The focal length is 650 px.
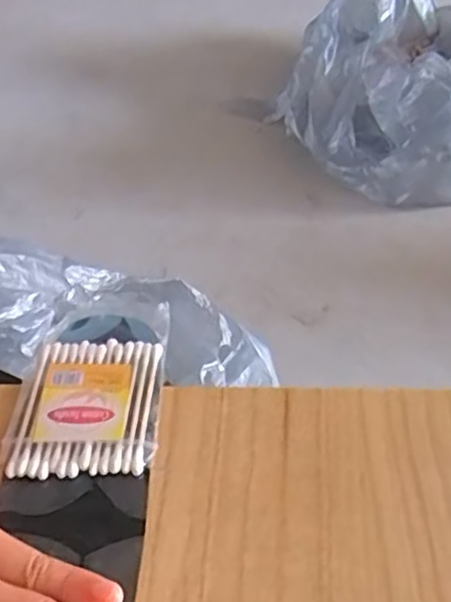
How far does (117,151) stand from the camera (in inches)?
58.48

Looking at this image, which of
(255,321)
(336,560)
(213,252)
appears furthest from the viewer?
(213,252)

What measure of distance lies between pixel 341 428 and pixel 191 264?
2.738 ft

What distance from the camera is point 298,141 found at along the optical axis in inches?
52.94

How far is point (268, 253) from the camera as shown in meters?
1.142

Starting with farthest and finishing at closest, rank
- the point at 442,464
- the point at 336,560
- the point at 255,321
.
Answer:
the point at 255,321 > the point at 442,464 > the point at 336,560

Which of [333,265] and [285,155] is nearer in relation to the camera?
[333,265]

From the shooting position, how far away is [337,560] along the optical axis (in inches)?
9.90

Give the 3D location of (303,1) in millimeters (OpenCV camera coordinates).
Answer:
(252, -954, 2120)

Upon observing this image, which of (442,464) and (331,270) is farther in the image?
(331,270)

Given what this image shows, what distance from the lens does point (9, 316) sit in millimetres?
704

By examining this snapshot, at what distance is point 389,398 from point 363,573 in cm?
8.8

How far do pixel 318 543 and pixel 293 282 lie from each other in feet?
2.725

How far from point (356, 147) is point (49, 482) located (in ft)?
3.581

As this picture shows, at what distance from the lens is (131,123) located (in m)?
1.583

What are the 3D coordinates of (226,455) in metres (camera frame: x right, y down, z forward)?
(0.001, 0.068, 0.284)

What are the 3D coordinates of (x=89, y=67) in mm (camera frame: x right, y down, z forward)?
(-389, -666, 1911)

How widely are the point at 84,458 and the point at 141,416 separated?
31mm

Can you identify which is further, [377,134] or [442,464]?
[377,134]

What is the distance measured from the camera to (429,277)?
1.090m

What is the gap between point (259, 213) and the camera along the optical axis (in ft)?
4.045

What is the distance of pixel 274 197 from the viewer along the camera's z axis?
1263 millimetres

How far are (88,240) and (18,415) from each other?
0.898 meters
